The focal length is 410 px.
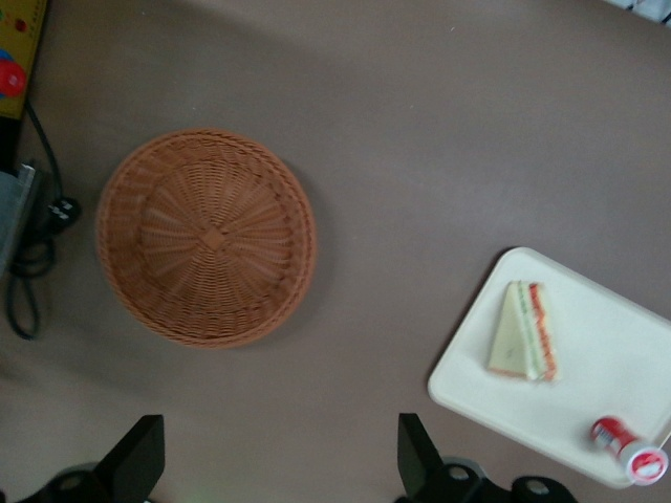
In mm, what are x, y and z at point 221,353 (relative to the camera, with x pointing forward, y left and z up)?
(613, 176, -146)

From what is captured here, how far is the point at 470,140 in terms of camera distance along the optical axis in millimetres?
567

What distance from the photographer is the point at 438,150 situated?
22.41 inches

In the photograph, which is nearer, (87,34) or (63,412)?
(87,34)

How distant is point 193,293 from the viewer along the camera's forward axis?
1.912 feet

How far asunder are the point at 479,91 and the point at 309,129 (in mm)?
240

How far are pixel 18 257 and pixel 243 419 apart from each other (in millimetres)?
402

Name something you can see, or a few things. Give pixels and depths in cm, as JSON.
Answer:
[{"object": "small red-capped bottle", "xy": [629, 449], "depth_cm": 57.1}, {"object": "round reddish-brown basket", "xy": [207, 236], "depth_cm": 57.1}, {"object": "sandwich", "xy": [525, 330], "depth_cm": 58.2}, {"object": "cream tray", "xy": [613, 361], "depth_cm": 61.1}]

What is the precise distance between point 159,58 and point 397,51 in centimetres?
32.5

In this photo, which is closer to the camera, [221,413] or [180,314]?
[180,314]

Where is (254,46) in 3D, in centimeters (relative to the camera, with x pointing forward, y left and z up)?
(55.0, 11.4, 28.6)

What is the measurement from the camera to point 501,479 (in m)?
0.641

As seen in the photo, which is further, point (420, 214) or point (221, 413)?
point (221, 413)

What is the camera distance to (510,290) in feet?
1.954

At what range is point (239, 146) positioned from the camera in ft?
1.728

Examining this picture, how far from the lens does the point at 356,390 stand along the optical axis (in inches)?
24.45

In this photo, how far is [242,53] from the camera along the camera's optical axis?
0.552 meters

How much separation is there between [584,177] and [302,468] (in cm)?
60.8
